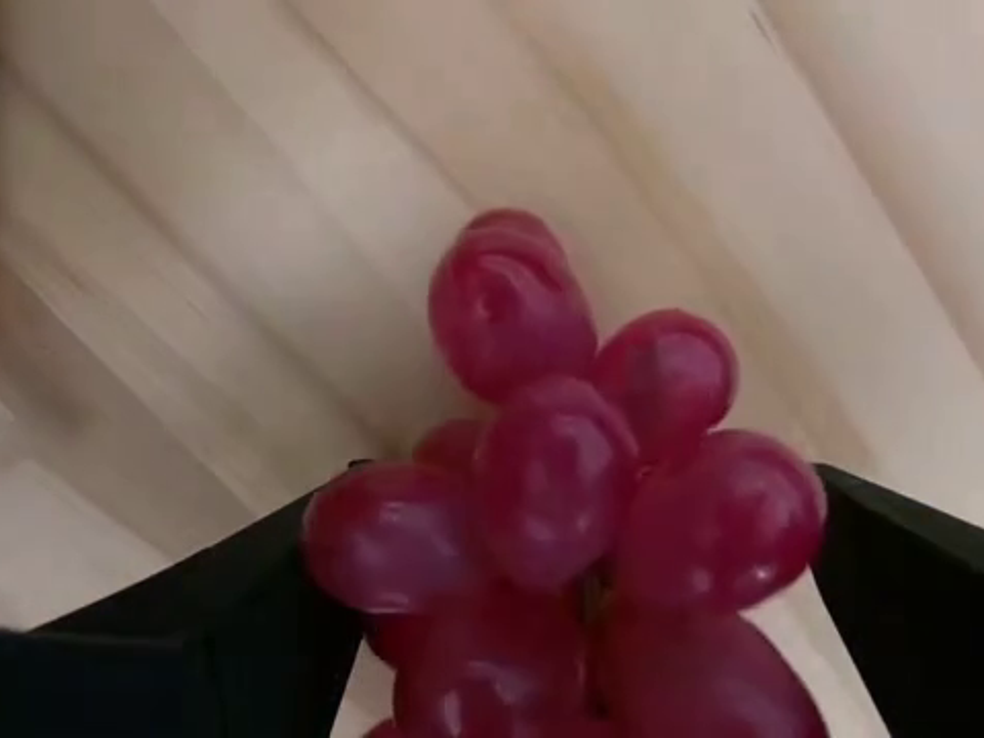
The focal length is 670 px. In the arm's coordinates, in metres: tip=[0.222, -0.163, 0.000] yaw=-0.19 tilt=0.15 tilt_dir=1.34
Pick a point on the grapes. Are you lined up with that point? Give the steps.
Grapes: pixel (564, 493)
Spot straight below the gripper: (601, 484)
Gap right in the picture ≈ -0.008 m
Gap up in the picture ≈ 0.012 m
Picture right, in the arm's axes = (cos(yaw), sin(yaw)) = (cos(-0.19), sin(-0.19)) = (0.982, -0.189)
Picture up, in the arm's axes = (-sin(yaw), cos(yaw)) = (0.189, 0.982)
Move = gap right · picture right + gap up · picture up = -0.008 · (0.982, -0.189) + 0.012 · (0.189, 0.982) = (-0.006, 0.013) m
Target = tip + move = (0.222, -0.163) + (-0.006, 0.013) = (0.216, -0.150) m
Length of the move = √((-0.006)² + 0.013²) = 0.014 m
Lined up (within 0.02 m)? 0.014 < 0.02, so yes
